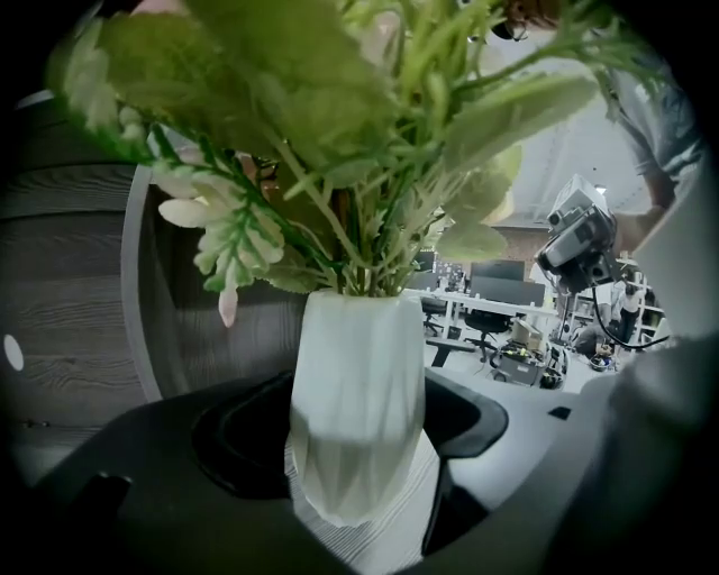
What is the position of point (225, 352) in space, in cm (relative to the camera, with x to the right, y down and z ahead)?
(-16.1, 7.8, 16.6)

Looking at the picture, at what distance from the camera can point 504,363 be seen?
1.146 metres

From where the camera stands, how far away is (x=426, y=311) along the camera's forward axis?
2.316 m

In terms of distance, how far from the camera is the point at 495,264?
4.898 ft

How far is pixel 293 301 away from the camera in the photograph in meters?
0.239

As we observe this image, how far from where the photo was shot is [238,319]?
18.0 cm

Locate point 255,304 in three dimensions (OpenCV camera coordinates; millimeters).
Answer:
(-132, 23, 197)

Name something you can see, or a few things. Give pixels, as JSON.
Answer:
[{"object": "vase", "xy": [360, 382]}]

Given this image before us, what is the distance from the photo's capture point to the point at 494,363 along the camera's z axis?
129.5cm

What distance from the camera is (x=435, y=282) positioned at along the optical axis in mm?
1898

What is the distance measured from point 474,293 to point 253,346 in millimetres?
1933

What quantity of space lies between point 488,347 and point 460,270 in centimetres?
101.1

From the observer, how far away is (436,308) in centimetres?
215.8

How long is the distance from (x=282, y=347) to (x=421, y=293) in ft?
6.254
